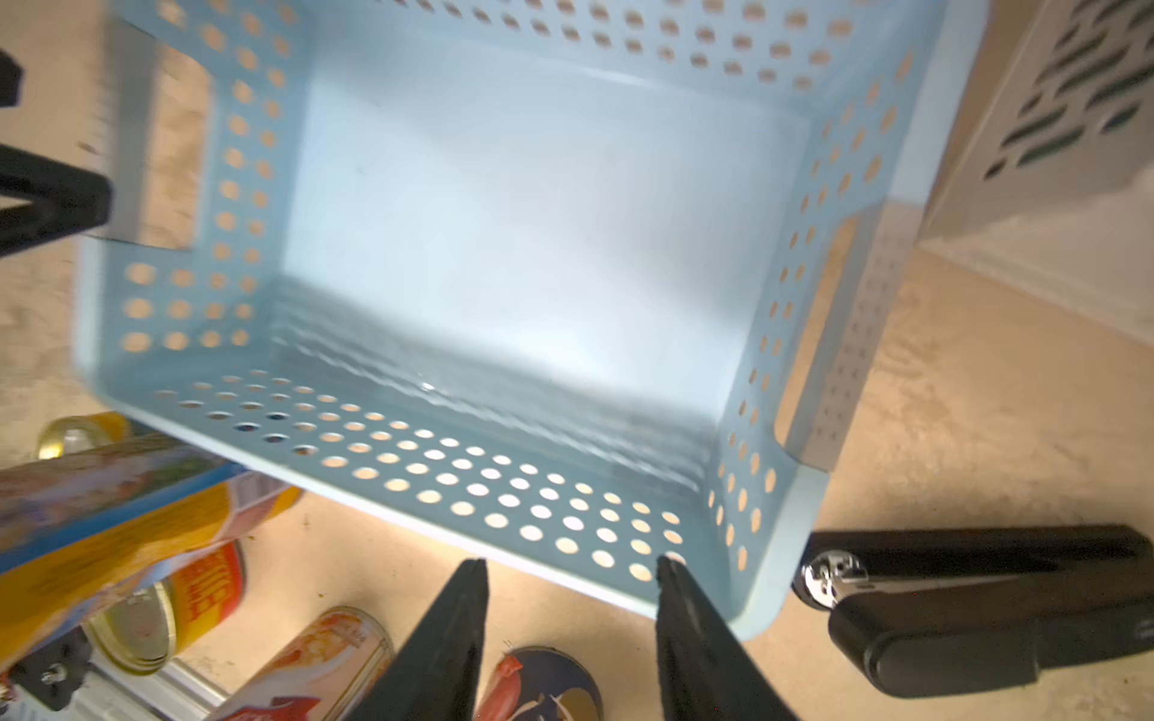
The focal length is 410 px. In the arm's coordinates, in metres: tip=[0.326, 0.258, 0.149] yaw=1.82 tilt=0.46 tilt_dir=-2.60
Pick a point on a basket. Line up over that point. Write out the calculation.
Basket: pixel (478, 313)
Where the gripper would land: (607, 448)
Gap right in the image ≈ -0.074 m
Gap up in the image ≈ 0.070 m
Image right, in the arm's axes = (cos(yaw), sin(yaw)) = (cos(1.82), sin(1.82)) = (-0.247, 0.969)
Image up, in the arm's axes = (-sin(yaw), cos(yaw)) = (-0.969, -0.247)
Move = gap right × image right + gap up × image up = -0.074 × (-0.247, 0.969) + 0.070 × (-0.969, -0.247) = (-0.050, -0.089) m
Goal = tip + move = (0.326, 0.258) + (-0.050, -0.089) = (0.276, 0.169) m
Distance to move = √((-0.050)² + (-0.089)²) = 0.102 m
Lined up before the move (within 0.02 m)? 0.102 ≥ 0.02, so no
